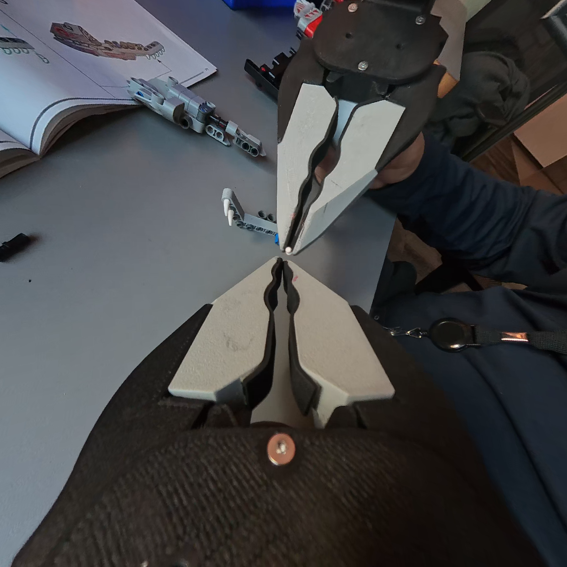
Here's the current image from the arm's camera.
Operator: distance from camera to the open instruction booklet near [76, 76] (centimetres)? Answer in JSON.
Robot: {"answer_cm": 15}
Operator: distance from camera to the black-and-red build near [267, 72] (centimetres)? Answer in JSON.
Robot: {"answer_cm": 25}
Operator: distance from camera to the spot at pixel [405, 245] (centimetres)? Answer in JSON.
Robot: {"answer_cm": 150}
